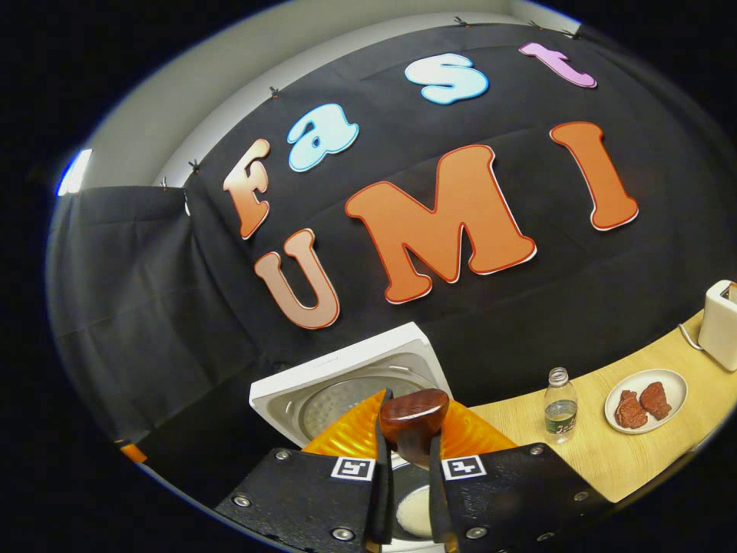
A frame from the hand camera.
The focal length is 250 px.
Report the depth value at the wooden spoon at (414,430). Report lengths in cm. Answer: 7.6 centimeters.
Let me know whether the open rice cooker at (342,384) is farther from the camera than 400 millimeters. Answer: No.
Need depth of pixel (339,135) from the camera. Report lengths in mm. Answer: 558 millimeters.
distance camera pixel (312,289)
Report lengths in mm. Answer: 712 millimeters.
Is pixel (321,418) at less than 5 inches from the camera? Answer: No.
